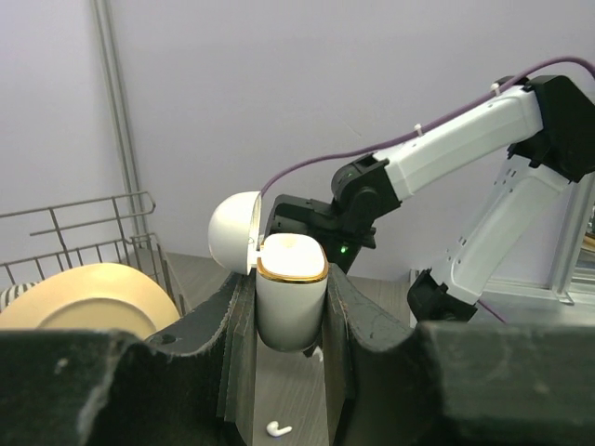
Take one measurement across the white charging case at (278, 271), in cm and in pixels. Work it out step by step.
True span ≈ 5.1 cm
Edge pixels: (233, 196), (316, 334)
Span in the image = √((316 - 233)² + (334 - 196)²) = 161 px
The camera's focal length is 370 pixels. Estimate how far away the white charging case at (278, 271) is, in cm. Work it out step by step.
Depth = focal length · true span / span in the image = 370 · 5.1 / 161 = 11.7 cm
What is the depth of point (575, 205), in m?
0.690
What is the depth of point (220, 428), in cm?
7.2
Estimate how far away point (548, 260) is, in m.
0.746
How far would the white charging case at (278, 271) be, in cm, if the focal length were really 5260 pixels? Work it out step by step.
Depth = focal length · true span / span in the image = 5260 · 5.1 / 161 = 166.6 cm
